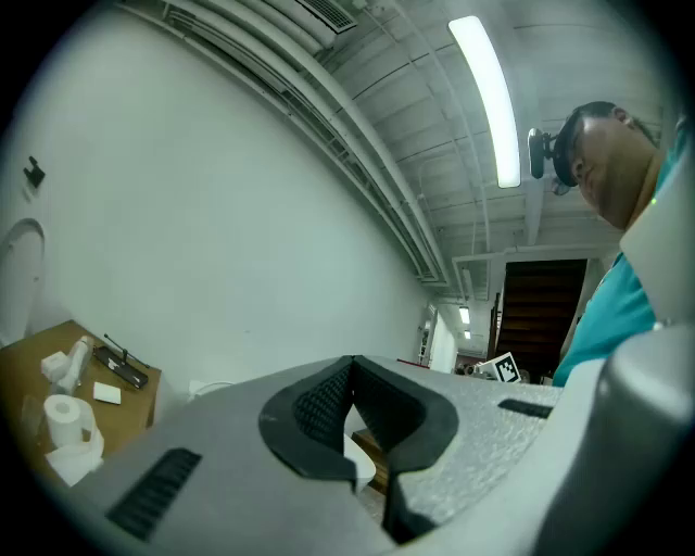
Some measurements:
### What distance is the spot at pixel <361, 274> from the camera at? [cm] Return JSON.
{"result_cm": 162.4}

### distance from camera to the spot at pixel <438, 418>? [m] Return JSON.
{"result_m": 0.044}

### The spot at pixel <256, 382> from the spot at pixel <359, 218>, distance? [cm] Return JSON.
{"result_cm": 173.1}

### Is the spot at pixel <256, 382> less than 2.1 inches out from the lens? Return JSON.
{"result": false}

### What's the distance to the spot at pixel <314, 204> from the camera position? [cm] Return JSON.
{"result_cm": 127.1}

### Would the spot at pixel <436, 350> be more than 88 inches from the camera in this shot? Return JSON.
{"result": true}

